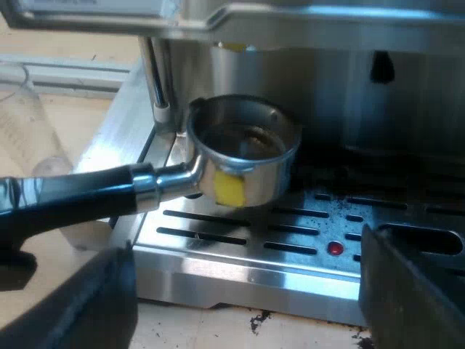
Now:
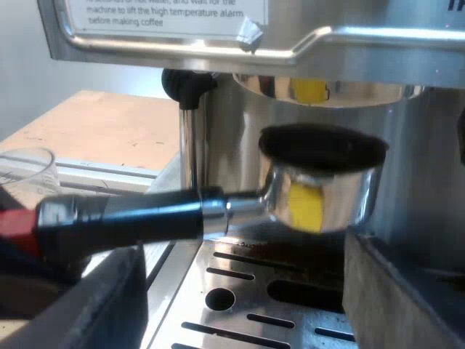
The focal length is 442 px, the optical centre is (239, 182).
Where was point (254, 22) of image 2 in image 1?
[172, 1]
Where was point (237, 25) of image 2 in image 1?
[159, 3]
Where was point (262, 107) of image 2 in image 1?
hidden
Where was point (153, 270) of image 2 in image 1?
hidden
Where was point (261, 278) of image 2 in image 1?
hidden
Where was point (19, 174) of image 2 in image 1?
[2, 92]
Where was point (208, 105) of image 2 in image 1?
hidden
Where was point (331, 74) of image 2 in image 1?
[242, 38]
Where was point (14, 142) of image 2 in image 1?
out of view
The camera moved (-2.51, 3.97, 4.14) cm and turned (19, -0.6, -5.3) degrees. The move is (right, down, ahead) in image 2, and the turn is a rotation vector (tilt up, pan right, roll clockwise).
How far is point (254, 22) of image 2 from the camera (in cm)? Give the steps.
In image 1: (172, 1)
Lens distortion: small
Corrected for the turn = (172, 1) rotated by (-19, 0.6, 5.3) degrees = (191, 152)
Shift in y = 152 - 22 = 130 px
Pixels from centre = 152 - 182 = -30 px
Depth = (focal length × move down - pixels from centre × move ahead) / shift = (442 × 3.97 - (-30) × 4.14) / 130 = (1754.74 - (-124.2)) / 130 = 1878.94 / 130 = 14.5 cm
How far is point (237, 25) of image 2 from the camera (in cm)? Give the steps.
In image 1: (159, 3)
Lens distortion: small
Corrected for the turn = (159, 3) rotated by (-19, 0.6, 5.3) degrees = (179, 153)
Shift in y = 153 - 25 = 128 px
Pixels from centre = 153 - 182 = -29 px
Depth = (focal length × move down - pixels from centre × move ahead) / shift = (442 × 3.97 - (-29) × 4.14) / 128 = (1754.74 - (-120.06)) / 128 = 1874.8 / 128 = 14.6 cm
